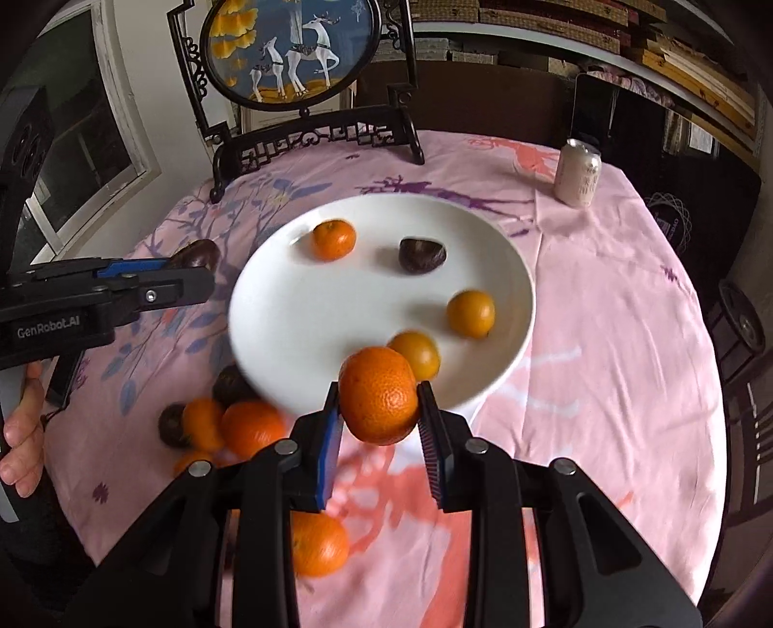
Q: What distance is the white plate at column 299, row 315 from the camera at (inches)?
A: Roughly 10.0 in from the viewpoint.
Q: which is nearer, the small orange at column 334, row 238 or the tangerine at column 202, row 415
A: I'd say the tangerine.
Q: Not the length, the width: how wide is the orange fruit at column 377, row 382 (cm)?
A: Roughly 2.8 cm.
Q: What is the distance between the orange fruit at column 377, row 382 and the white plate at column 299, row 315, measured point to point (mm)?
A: Best guess: 172 mm.
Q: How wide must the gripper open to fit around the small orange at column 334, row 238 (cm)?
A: It measures about 4.4 cm.
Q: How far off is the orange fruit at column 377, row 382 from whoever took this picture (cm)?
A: Roughly 10.1 cm.
